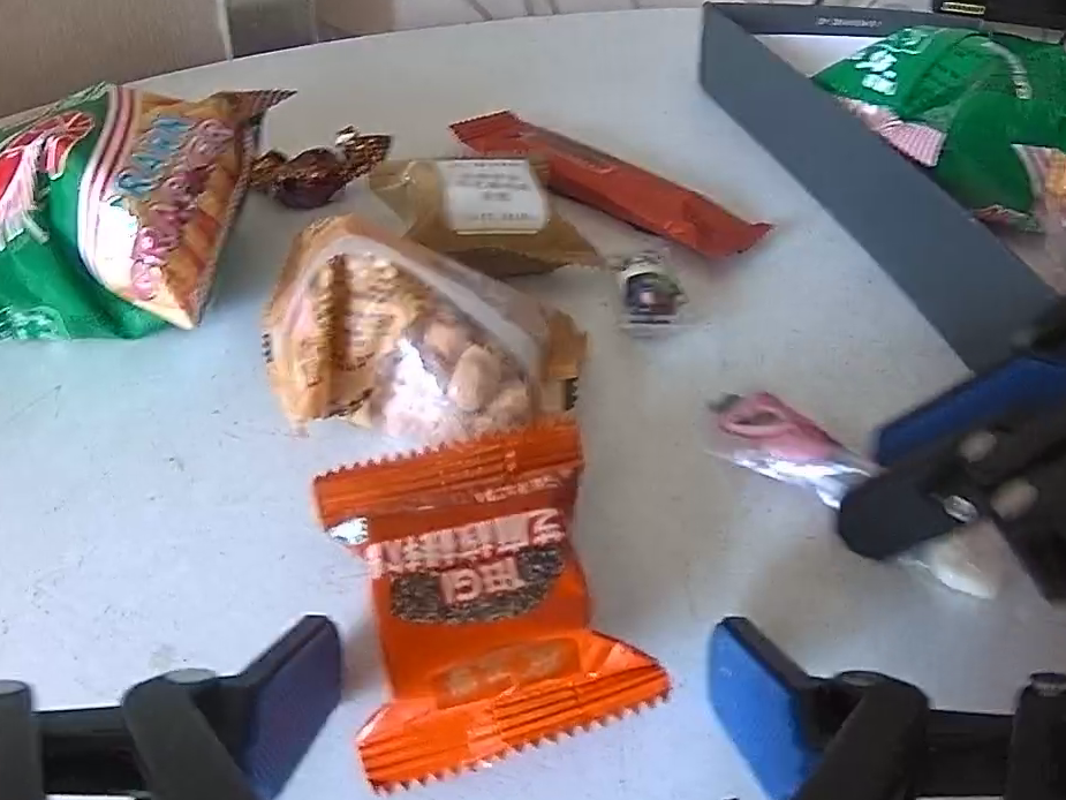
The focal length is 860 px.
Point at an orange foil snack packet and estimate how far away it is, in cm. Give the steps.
Location: (461, 536)
Endpoints: (448, 447), (521, 747)
Size in the image = sqrt((521 - 448)^2 + (747 - 447)^2) = 309 px
Actual size: about 5.5 cm
Depth = focal length * actual size / size in the image = 860 * 5.5 / 309 = 15.3 cm
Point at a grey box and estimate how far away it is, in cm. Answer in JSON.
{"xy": [935, 250], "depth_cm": 23.3}
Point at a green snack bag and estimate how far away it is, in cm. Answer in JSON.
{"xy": [1012, 125], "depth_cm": 22.0}
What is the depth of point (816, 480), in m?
0.193
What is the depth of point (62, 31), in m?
0.426
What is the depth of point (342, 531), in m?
0.154
